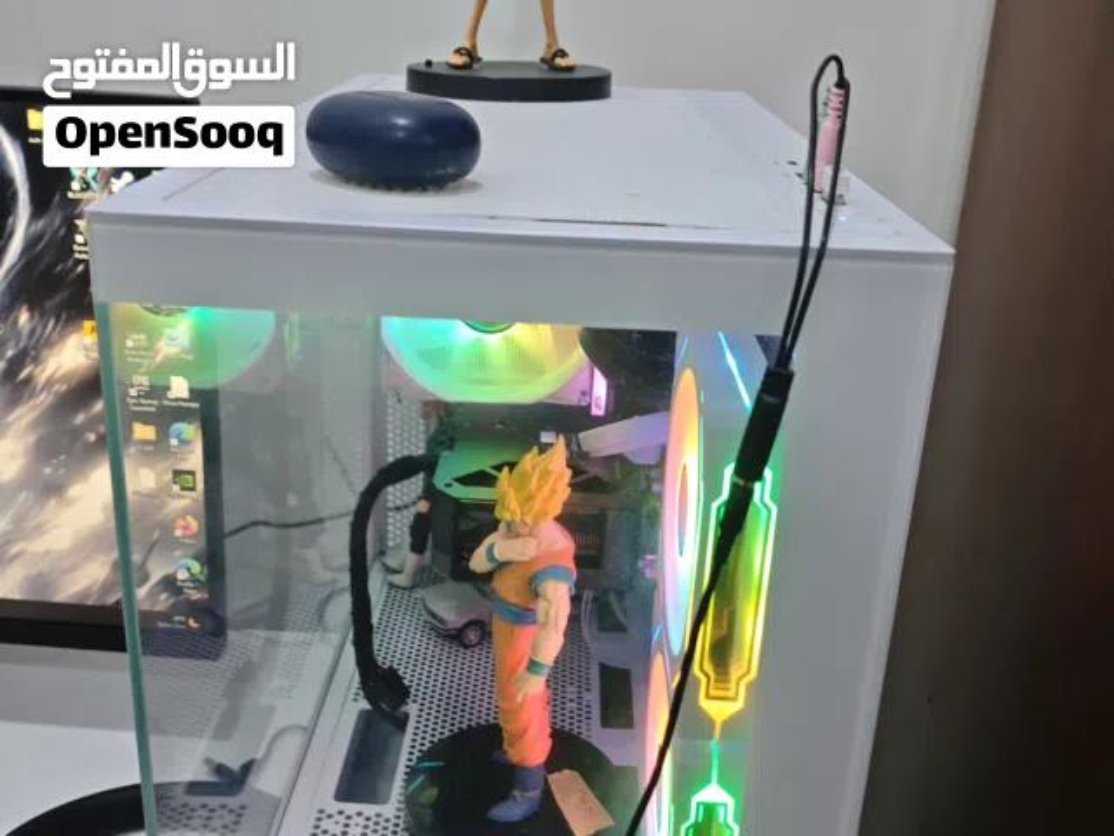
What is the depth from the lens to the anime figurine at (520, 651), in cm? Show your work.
Edges: (517, 463), (536, 807)
True span across the line of sight ≈ 15.7 cm
Apparent span = sqrt((536 - 517)^2 + (807 - 463)^2) = 345 px
Focal length ≈ 1110 px
Distance = focal length * true span / apparent span = 1110 * 15.7 / 345 = 50.5 cm
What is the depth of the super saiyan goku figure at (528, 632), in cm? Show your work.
Edges: (523, 454), (521, 822)
True span across the line of sight ≈ 16.7 cm
Apparent span = sqrt((523 - 521)^2 + (822 - 454)^2) = 368 px
Distance = focal length * true span / apparent span = 1110 * 16.7 / 368 = 50.4 cm
